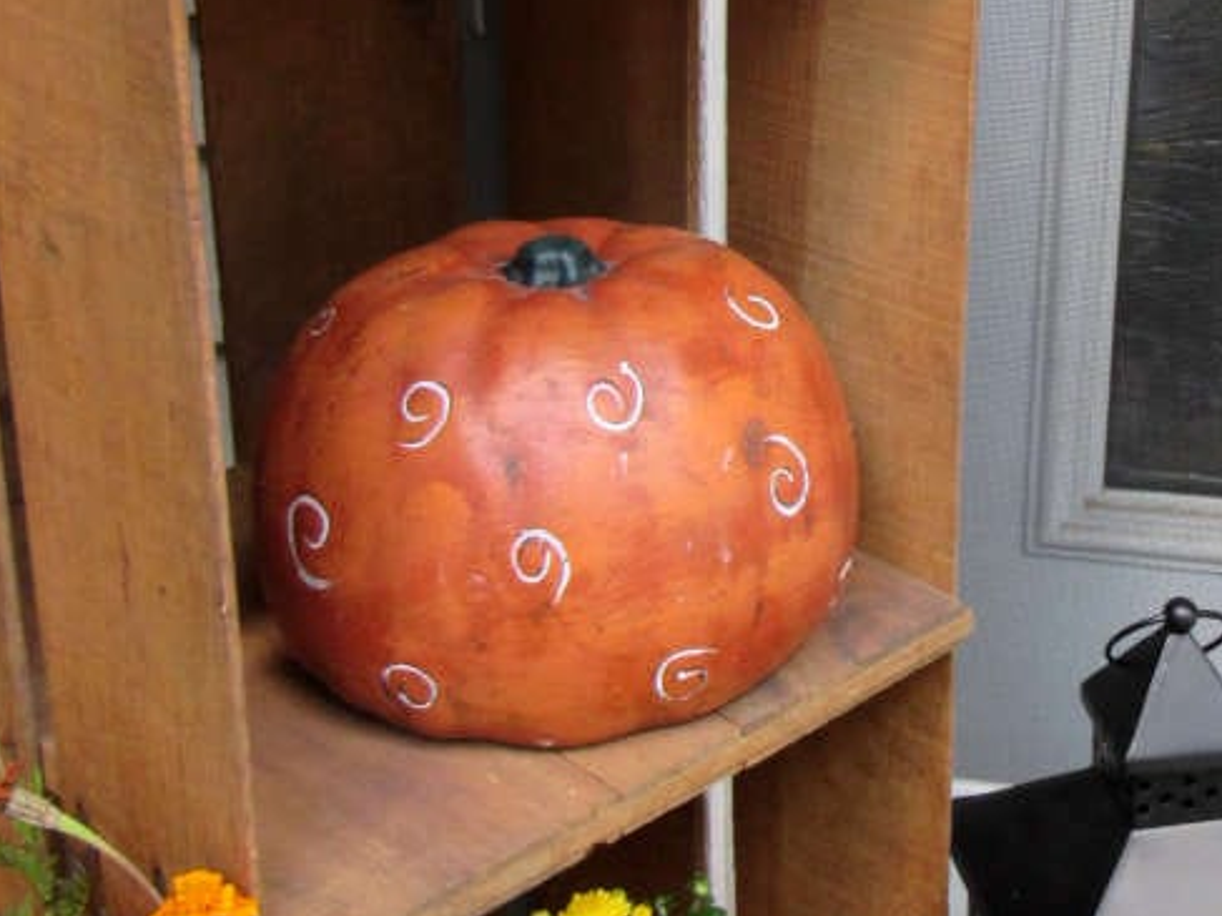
distance between the point at <28, 46> and the orange pumpkin seen at <553, 483> (centimetres):
23.7
line length the point at <1142, 269> to the point at <435, 734> (centimetres):
52.5
the orange pumpkin seen at <553, 483> observed depth (centimetres):
92.9
measured depth of the point at <28, 46> (centimetres):
84.9
closer to viewer the point at <1142, 269> vs the point at <407, 784>:
point at <407, 784>
